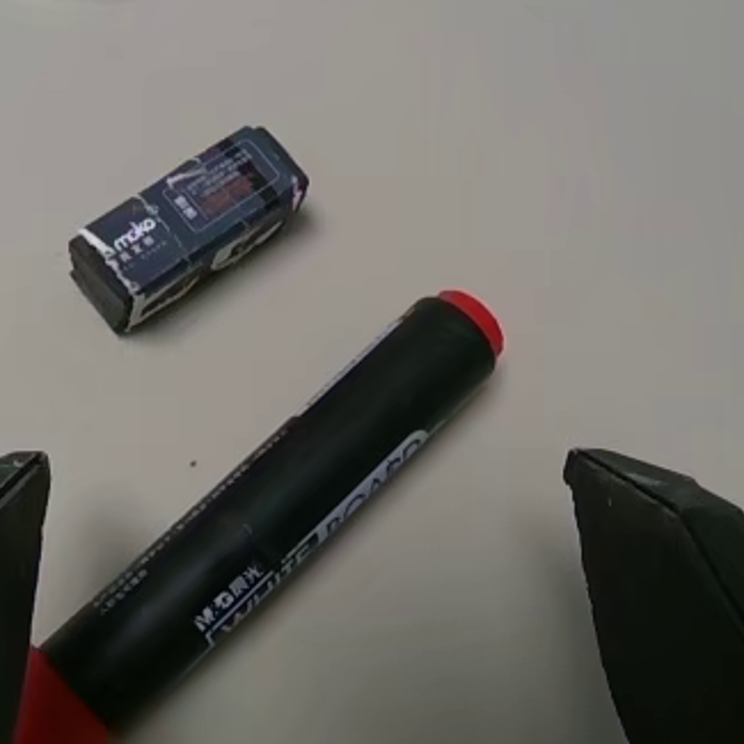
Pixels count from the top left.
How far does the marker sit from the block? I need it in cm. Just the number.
4.9
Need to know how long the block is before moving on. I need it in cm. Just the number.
4.5
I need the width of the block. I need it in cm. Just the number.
1.9
